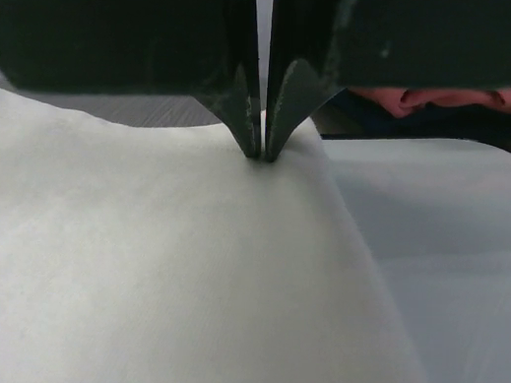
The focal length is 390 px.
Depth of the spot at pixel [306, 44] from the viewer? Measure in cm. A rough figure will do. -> approx. 4 cm
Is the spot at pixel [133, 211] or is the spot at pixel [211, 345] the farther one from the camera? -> the spot at pixel [133, 211]
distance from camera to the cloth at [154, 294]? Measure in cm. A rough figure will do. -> approx. 8 cm
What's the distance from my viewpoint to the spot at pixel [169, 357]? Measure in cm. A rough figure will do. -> approx. 7 cm
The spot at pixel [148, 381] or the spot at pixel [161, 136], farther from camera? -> the spot at pixel [161, 136]
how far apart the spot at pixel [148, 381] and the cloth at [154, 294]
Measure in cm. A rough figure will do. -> approx. 2 cm
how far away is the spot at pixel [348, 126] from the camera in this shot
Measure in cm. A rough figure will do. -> approx. 21 cm
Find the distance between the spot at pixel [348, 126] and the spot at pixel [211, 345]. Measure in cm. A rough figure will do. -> approx. 16 cm
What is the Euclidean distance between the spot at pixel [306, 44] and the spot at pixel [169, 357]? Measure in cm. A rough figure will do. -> approx. 6 cm
